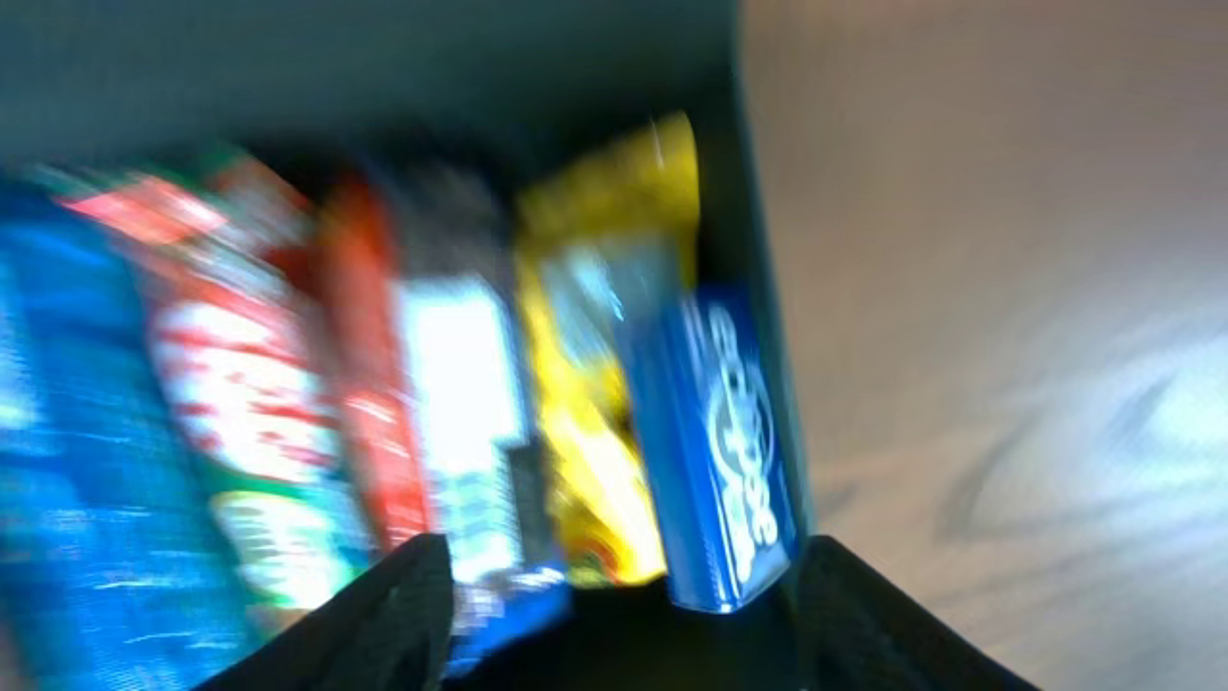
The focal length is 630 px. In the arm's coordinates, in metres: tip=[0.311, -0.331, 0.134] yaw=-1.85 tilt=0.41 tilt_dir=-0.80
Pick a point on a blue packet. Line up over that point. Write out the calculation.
Blue packet: pixel (701, 405)
Spot straight below the gripper: (553, 435)
Error right in the picture ≈ 0.034 m
Error up in the picture ≈ 0.013 m
Picture right, in the arm's axes = (cos(yaw), sin(yaw)) = (cos(-1.85), sin(-1.85)) = (-0.276, -0.961)
Picture up, in the arm's axes = (-sin(yaw), cos(yaw)) = (0.961, -0.276)
Move = error right × picture right + error up × picture up = 0.034 × (-0.276, -0.961) + 0.013 × (0.961, -0.276) = (0.003, -0.036) m
New position = tip + move = (0.311, -0.331) + (0.003, -0.036) = (0.314, -0.367) m
Distance to move = √(0.003² + (-0.036)²) = 0.036 m
Lined up already (within 0.02 m)? 0.036 ≥ 0.02, so no
